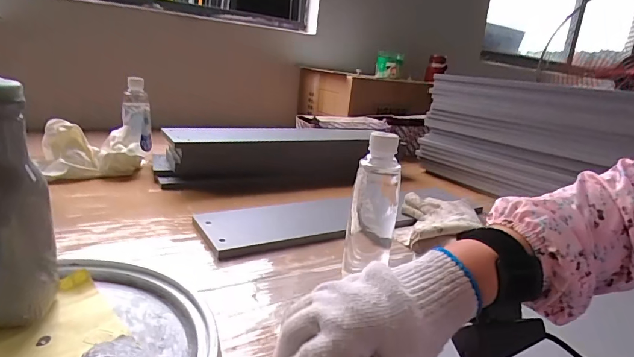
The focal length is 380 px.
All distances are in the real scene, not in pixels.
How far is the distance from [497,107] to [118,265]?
872mm

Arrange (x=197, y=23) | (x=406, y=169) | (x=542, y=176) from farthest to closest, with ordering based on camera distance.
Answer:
(x=197, y=23), (x=406, y=169), (x=542, y=176)

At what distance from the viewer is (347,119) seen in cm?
115.8

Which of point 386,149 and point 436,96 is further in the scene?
point 436,96

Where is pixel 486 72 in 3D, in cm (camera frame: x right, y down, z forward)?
(107.7, -67.0, 244.4)

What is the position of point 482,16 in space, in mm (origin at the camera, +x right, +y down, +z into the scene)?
(736, -718, 1712)

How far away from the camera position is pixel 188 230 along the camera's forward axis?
59.3cm

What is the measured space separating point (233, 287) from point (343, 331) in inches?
9.49

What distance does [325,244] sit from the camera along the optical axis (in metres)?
0.59

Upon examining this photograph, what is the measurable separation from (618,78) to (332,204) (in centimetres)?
148.8

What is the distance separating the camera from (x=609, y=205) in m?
0.29

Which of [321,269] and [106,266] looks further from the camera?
[321,269]

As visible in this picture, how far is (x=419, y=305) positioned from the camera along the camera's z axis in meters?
0.25

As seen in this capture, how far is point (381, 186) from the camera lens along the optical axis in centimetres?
46.2

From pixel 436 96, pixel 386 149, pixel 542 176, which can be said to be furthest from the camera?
pixel 436 96

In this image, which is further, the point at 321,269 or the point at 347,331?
the point at 321,269

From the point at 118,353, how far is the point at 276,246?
0.27 meters

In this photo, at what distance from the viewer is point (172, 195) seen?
0.73 m

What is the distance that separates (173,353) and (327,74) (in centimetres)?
125.6

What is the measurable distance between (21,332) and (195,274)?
0.18 m

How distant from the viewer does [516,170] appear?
93.5cm

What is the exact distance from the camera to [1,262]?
1.022 feet

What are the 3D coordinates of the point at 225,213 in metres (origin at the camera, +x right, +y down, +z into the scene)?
(-0.152, 0.057, 0.636)
